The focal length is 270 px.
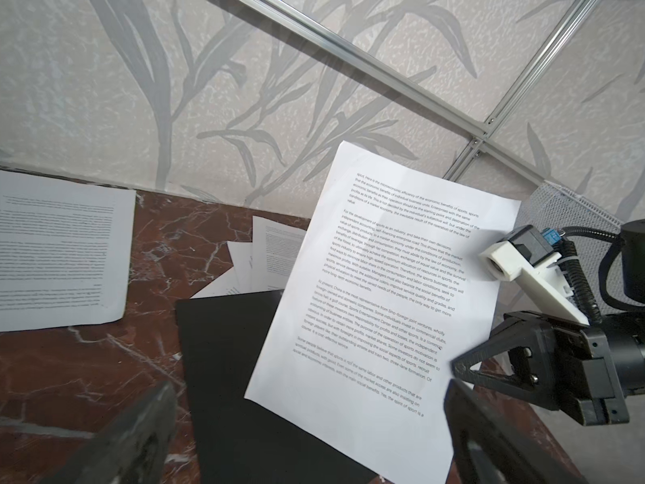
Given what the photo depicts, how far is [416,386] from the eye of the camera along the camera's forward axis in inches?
10.92

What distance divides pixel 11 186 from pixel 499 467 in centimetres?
67.5

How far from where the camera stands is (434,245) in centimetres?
30.2

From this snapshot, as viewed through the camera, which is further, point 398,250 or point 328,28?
point 328,28

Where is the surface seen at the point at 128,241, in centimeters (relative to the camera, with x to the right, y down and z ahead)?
(-33.7, -0.1, 45.3)

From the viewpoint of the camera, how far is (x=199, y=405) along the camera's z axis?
33.5 cm

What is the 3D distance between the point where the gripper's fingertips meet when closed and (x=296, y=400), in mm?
221

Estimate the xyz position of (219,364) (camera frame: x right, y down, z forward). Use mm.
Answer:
(-149, 164, 382)

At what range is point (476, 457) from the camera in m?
0.082

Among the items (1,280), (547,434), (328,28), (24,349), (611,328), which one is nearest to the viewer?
(611,328)

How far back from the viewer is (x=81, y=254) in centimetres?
40.0

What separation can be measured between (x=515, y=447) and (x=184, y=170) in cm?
67.6

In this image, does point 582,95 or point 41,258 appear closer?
point 41,258

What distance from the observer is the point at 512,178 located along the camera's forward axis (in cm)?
77.3

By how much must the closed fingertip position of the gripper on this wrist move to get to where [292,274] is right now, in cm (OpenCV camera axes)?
(-3.0, -1.5, 22.3)

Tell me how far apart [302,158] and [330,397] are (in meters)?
0.543

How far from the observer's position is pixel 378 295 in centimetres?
30.1

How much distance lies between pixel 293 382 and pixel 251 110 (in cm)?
51.1

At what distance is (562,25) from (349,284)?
86.7cm

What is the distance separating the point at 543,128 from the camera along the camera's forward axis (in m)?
0.726

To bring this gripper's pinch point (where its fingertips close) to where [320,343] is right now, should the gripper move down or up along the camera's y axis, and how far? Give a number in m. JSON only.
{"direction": "down", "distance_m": 0.053}

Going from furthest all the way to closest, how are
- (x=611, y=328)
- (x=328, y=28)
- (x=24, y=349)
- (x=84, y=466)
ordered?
(x=328, y=28)
(x=24, y=349)
(x=611, y=328)
(x=84, y=466)

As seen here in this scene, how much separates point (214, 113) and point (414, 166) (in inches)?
23.18

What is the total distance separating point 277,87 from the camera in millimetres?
567

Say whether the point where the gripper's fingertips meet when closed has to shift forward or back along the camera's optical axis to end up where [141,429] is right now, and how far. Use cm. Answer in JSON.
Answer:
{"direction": "back", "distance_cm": 2.0}

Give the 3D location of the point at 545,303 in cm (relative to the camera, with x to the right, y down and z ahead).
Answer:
(20.6, 5.4, 26.2)
